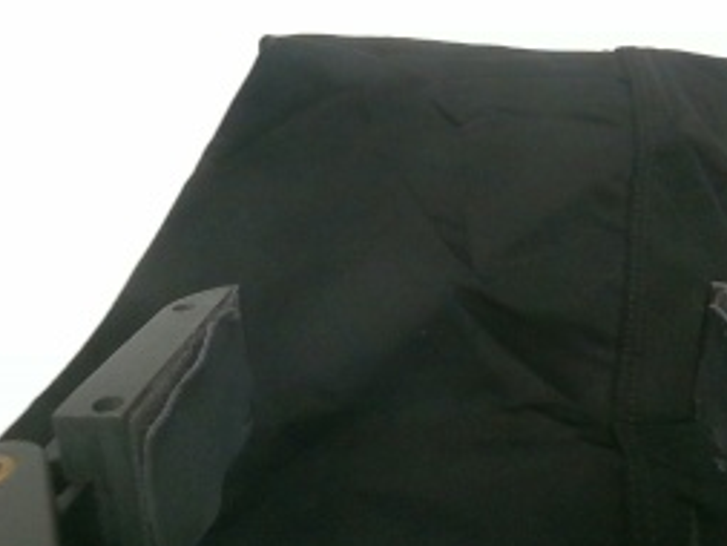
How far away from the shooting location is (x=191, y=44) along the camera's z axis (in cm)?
18.5

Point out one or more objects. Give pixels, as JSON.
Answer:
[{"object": "cloth", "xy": [492, 199]}]

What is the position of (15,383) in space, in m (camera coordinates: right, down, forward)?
(-0.073, 0.023, 0.136)

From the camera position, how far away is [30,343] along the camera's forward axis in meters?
0.141

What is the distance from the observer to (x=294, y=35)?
0.627ft

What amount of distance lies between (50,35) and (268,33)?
0.196 feet

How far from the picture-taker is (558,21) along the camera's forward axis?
20.6 cm

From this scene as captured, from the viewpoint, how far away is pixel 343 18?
196 millimetres

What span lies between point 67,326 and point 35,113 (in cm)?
6.2

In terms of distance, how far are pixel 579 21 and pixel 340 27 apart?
0.082 metres

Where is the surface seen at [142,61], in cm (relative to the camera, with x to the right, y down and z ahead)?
(-6.1, -5.9, 18.0)

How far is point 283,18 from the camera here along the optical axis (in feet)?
0.636

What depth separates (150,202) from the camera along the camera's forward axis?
159 millimetres

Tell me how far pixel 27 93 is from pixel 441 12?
123mm

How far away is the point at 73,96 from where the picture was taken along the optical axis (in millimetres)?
173
